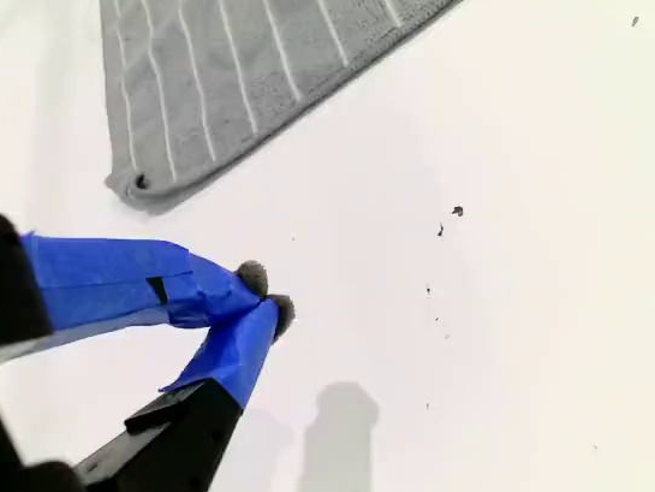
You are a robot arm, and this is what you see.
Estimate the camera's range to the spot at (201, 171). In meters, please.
Roughly 0.252 m.
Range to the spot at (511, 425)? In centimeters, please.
Its depth is about 15.6 cm.
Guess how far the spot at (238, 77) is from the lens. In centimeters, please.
It's about 26.0 cm away.
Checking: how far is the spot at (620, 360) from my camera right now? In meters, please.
0.147 m.
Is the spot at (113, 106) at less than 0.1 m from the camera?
no
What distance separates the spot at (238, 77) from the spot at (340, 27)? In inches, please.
My estimate is 2.2 in.
